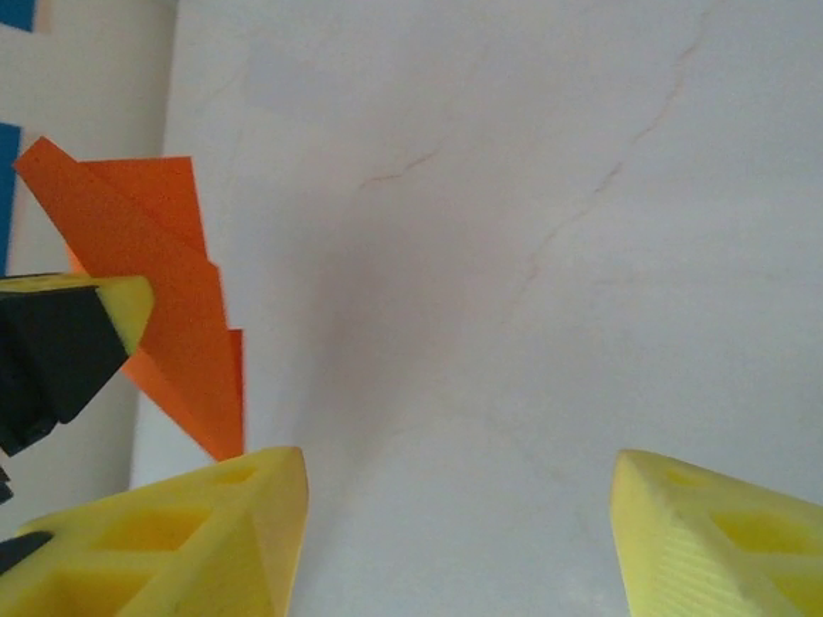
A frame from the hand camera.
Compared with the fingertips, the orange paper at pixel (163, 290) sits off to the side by 14.8 centimeters left.
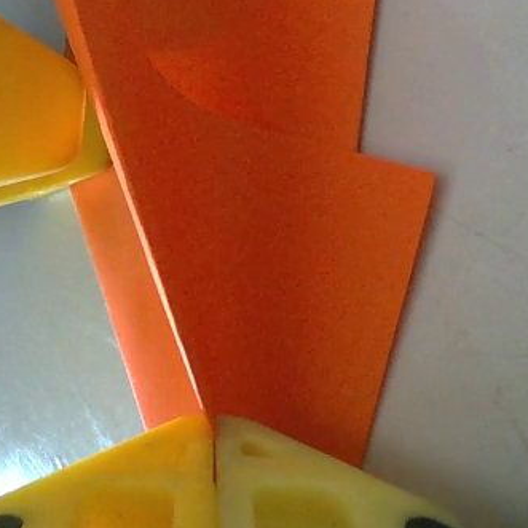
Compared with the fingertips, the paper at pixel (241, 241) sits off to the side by 0.4 centimeters right.
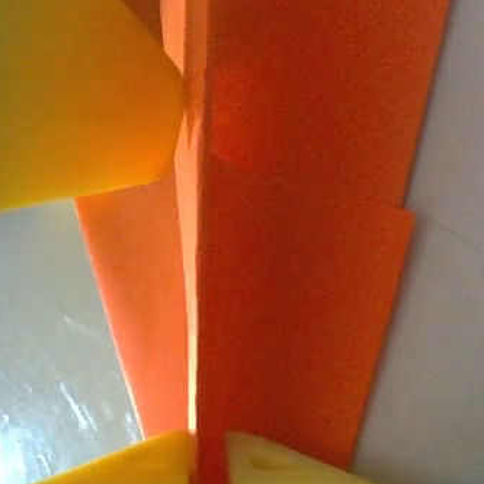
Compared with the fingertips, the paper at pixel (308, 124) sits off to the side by 1.4 centimeters right.
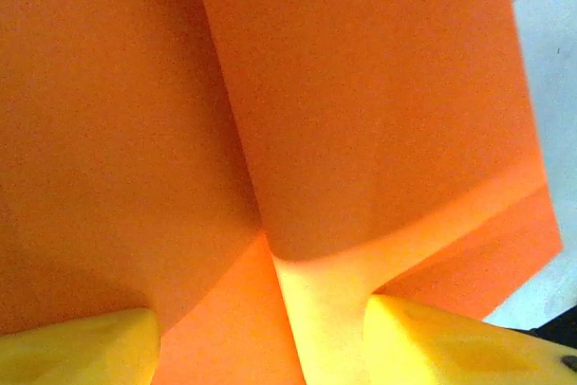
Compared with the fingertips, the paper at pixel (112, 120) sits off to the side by 2.4 centimeters left.
